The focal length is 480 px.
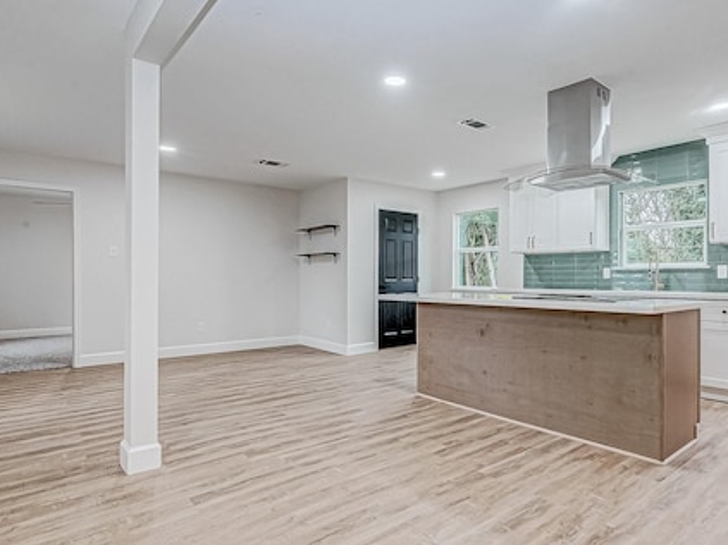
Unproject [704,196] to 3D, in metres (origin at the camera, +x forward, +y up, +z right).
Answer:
(4.59, 0.78, 3.50)

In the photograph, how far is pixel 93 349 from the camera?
6.45 m

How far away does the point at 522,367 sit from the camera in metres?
3.55

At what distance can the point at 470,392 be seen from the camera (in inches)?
158

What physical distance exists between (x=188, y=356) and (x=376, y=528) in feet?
17.6

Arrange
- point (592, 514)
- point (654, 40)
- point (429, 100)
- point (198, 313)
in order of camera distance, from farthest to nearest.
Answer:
point (198, 313) > point (429, 100) > point (654, 40) > point (592, 514)

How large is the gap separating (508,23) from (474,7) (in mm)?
262

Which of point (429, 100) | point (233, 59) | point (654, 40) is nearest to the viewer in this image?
point (654, 40)

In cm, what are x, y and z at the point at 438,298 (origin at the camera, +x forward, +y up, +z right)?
(427, -22, 68)

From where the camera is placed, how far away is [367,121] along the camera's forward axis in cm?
441

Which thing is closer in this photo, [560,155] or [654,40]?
[654,40]

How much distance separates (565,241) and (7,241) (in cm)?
953

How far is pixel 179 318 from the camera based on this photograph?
7112mm

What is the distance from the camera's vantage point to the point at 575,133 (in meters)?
3.41

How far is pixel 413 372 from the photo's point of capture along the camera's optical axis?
18.4 ft

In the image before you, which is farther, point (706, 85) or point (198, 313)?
point (198, 313)

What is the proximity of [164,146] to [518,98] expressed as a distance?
153 inches

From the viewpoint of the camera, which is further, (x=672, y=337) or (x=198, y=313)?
(x=198, y=313)

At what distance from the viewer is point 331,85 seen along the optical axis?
356 cm

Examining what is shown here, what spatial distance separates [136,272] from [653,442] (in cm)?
318

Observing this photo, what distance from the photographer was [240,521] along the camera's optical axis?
7.70ft

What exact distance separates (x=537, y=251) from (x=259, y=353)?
4163mm

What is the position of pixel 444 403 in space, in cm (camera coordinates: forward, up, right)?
(424, -114, 73)
